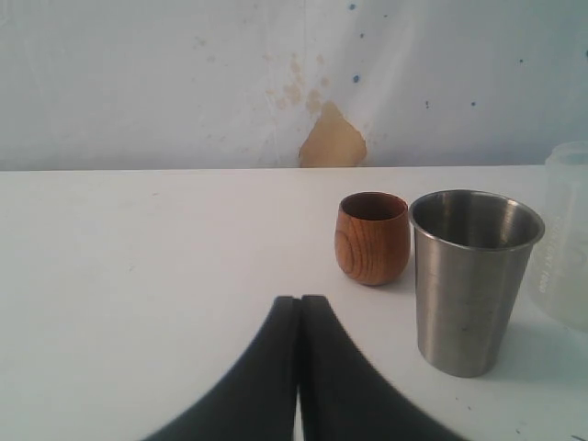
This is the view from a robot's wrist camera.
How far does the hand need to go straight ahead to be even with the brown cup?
267 mm
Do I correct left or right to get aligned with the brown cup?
Right
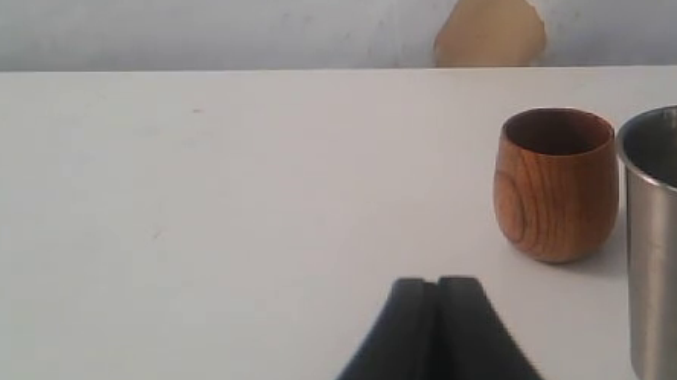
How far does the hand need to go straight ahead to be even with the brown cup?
267 mm
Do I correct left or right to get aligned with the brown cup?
Right
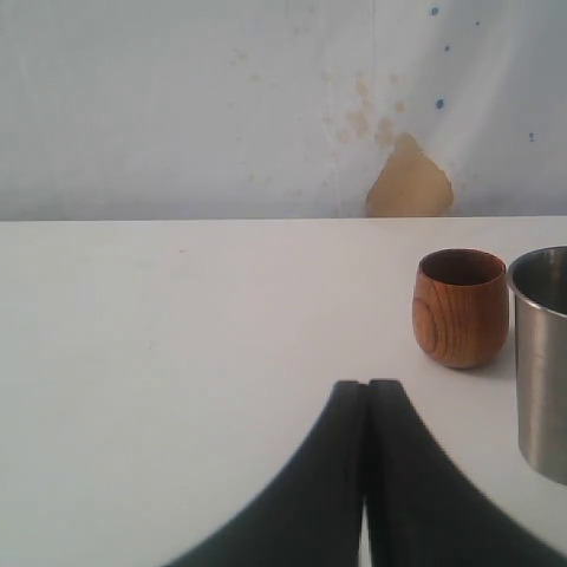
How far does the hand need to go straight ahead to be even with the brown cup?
267 mm
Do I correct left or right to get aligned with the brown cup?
Right
